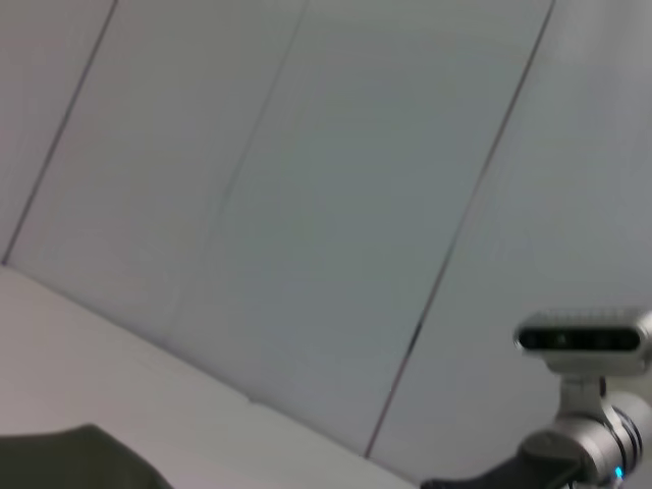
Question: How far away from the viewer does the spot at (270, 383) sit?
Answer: Approx. 951 mm

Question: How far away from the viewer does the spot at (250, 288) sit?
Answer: Approx. 994 mm

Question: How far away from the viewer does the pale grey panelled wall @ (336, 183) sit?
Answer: Approx. 968 mm

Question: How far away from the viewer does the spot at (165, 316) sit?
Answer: Approx. 1046 mm

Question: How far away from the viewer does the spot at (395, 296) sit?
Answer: Approx. 897 mm

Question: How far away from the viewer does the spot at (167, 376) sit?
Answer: Approx. 879 mm

